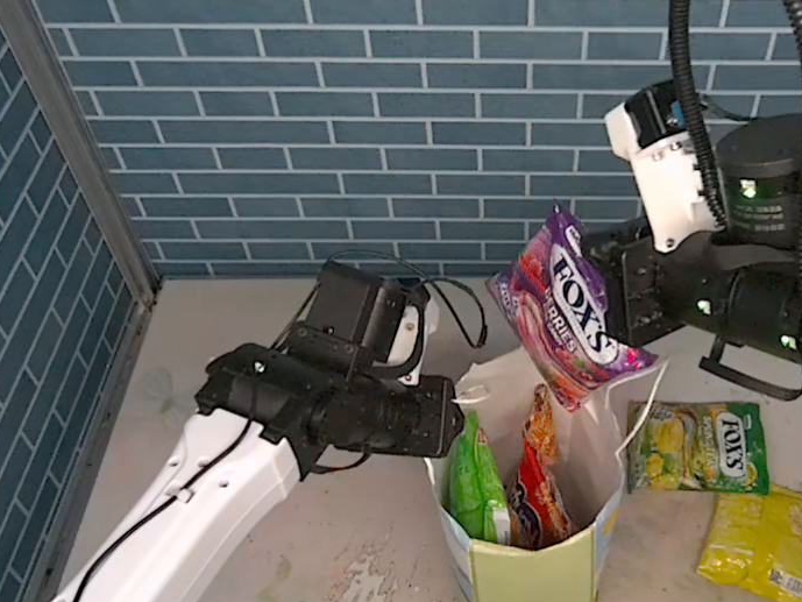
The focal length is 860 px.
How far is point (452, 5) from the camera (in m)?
0.948
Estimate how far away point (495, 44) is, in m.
0.986
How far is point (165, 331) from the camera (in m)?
1.211
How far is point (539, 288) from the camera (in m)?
0.658
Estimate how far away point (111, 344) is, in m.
1.203
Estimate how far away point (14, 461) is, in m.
0.957
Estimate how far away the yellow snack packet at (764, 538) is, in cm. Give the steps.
Actual size ≈ 12.9 cm
Endpoints: (755, 592), (774, 484)
Size in pixels = √((774 - 755)² + (592 - 484)²) = 110 px
Distance = focal length · actual size / size in pixels = 860 · 12.9 / 110 = 100.9 cm
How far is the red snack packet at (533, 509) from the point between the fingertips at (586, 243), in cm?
34.4
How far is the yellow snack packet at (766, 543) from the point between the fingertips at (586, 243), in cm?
49.8
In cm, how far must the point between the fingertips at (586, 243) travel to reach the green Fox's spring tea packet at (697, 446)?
47.7
